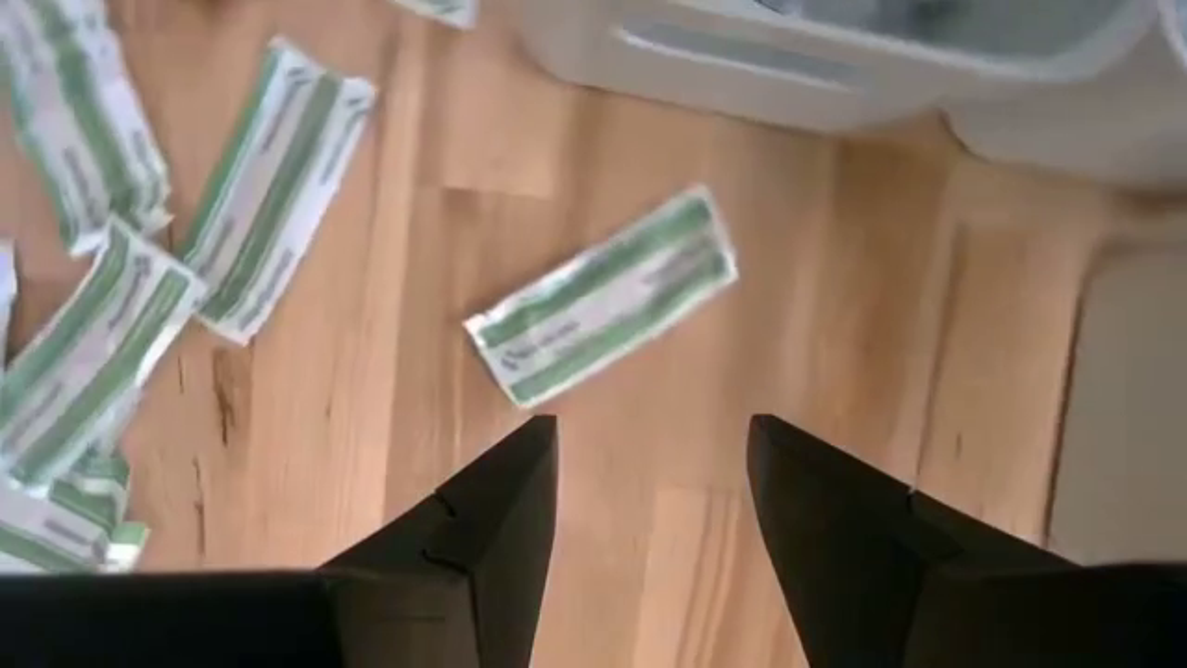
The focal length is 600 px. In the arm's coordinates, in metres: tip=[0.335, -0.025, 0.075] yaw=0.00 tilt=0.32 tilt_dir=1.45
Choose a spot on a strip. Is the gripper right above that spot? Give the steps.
Strip: at (84, 364)
Spot straight below the gripper: (627, 382)
Error right in the picture ≈ -0.167 m
Error up in the picture ≈ 0.005 m
Picture right, in the arm's axes = (cos(yaw), sin(yaw)) = (cos(0.00), sin(0.00)) = (1.000, 0.000)
Picture up, in the arm's axes = (-sin(yaw), cos(yaw)) = (0.000, 1.000)
Move = error right * picture right + error up * picture up = -0.167 * (1.000, 0.000) + 0.005 * (0.000, 1.000) = (-0.167, 0.005) m
New position = tip + move = (0.335, -0.025) + (-0.167, 0.005) = (0.168, -0.020) m
Distance to move = sqrt((-0.167)^2 + 0.005^2) = 0.167 m
Lined up (within 0.02 m)? 0.167 >= 0.02, so no
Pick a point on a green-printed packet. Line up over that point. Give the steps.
Green-printed packet: at (620, 294)
Spot straight below the gripper: (627, 382)
Error right in the picture ≈ -0.002 m
Error up in the picture ≈ 0.028 m
Picture right, in the arm's axes = (cos(yaw), sin(yaw)) = (cos(0.00), sin(0.00)) = (1.000, 0.000)
Picture up, in the arm's axes = (-sin(yaw), cos(yaw)) = (0.000, 1.000)
Move = error right * picture right + error up * picture up = -0.002 * (1.000, 0.000) + 0.028 * (0.000, 1.000) = (-0.002, 0.028) m
New position = tip + move = (0.335, -0.025) + (-0.002, 0.028) = (0.333, 0.003) m
Distance to move = sqrt((-0.002)^2 + 0.028^2) = 0.028 m
Lined up already (within 0.02 m)? 0.028 >= 0.02, so no
